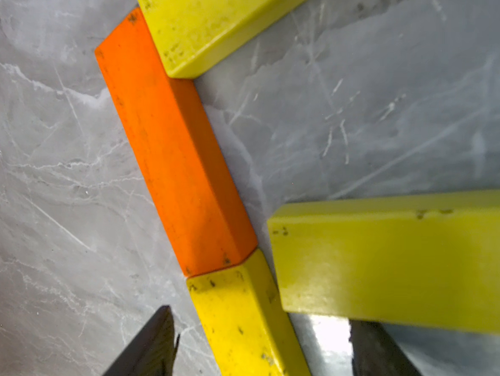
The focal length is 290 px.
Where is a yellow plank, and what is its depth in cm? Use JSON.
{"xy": [236, 298], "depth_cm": 10.0}
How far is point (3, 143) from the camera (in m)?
0.18
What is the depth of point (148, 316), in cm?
14.7
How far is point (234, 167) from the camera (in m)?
0.11
